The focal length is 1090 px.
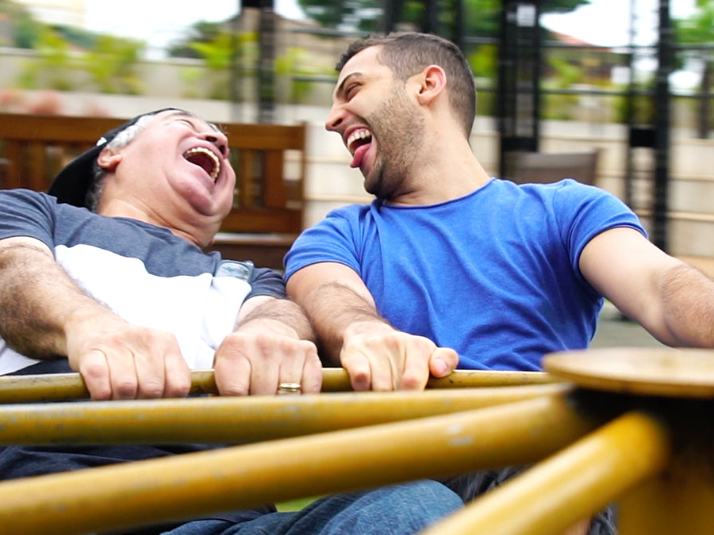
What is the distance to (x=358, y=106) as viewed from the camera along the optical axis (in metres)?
2.72

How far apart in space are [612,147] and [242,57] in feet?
21.2

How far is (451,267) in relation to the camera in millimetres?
2350

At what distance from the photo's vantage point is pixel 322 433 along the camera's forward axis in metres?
1.13

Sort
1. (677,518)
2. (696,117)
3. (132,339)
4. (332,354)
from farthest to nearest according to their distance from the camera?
(696,117), (332,354), (132,339), (677,518)

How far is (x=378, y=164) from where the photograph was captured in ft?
8.81

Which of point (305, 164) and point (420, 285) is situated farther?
point (305, 164)

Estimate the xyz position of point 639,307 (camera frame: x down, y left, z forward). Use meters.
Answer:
(0.08, -0.56, 2.15)

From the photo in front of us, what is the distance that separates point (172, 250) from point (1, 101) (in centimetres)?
542

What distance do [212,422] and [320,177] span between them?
1034 cm

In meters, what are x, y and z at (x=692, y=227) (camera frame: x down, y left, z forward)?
(-0.47, -3.90, 12.55)

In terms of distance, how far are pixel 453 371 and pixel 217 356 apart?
14.3 inches

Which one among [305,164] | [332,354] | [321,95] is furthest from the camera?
[321,95]

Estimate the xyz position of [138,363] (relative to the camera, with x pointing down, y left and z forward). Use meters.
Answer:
(0.14, 0.33, 1.63)

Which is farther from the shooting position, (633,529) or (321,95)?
(321,95)

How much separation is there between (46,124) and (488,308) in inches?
150

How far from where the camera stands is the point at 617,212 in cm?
230

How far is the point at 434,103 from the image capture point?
2.84 meters

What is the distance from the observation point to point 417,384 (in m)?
1.64

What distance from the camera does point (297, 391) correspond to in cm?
161

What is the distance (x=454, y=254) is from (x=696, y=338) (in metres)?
0.59

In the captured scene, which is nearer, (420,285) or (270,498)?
(270,498)

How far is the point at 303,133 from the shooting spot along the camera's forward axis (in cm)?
581
